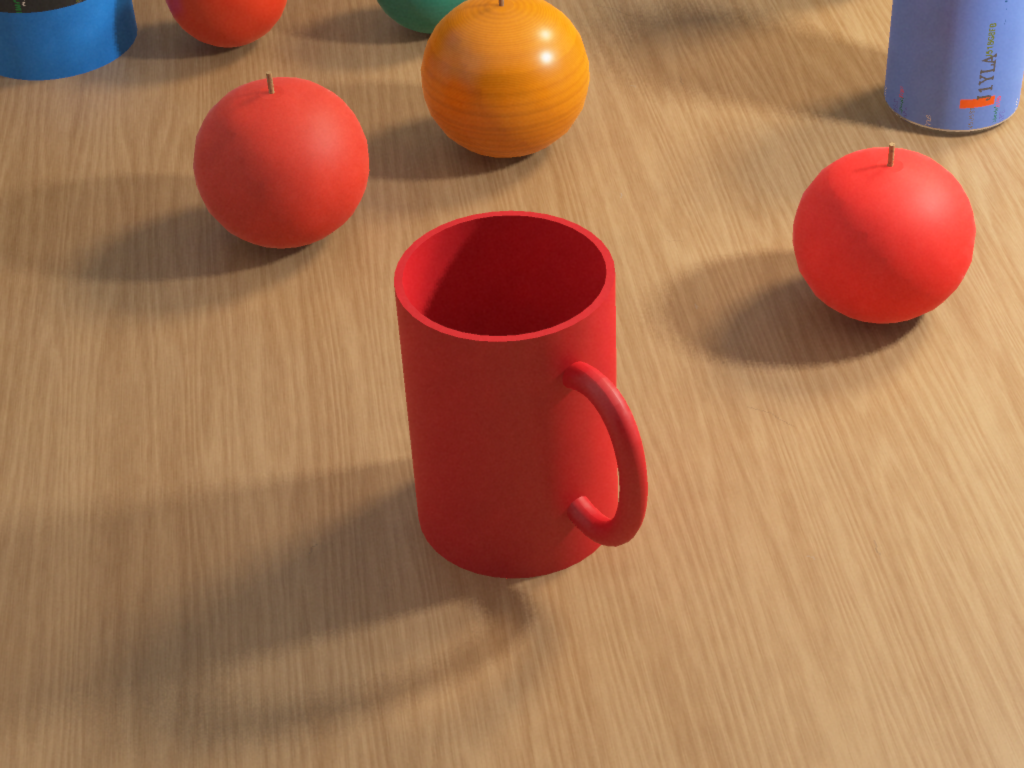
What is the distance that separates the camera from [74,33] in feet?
3.242

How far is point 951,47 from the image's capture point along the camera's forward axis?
0.885 meters

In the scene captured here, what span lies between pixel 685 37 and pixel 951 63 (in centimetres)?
16.6

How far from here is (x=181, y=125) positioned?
0.958 meters

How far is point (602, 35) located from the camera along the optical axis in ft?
3.315

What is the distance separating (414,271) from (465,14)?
250 millimetres

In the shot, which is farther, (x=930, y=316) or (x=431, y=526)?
(x=930, y=316)

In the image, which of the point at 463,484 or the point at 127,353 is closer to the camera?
the point at 463,484

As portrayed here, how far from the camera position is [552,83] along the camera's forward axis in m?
0.876

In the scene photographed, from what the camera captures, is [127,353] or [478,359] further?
[127,353]

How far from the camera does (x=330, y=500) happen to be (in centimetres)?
73.5

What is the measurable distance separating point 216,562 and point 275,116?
216 mm

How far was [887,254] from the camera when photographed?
0.760 m

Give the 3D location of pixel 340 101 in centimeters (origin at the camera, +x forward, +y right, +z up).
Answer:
(84.9, -7.8, 12.8)

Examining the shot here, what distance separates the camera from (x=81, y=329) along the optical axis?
2.717ft

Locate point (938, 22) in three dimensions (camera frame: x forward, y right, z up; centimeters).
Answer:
(88.1, 20.0, 17.0)

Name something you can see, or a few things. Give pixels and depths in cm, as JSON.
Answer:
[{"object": "mug", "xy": [516, 397], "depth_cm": 64.2}]

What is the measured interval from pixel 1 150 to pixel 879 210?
450mm
